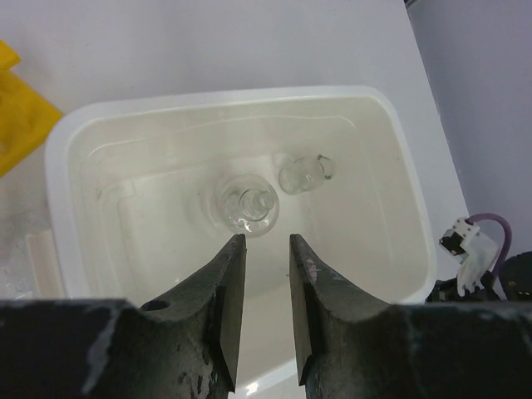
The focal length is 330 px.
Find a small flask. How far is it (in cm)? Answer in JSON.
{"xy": [303, 174], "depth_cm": 43.6}
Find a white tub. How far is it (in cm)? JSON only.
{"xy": [134, 165], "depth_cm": 33.8}
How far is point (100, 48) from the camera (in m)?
0.392
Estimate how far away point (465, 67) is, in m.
0.660
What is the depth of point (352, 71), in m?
0.573
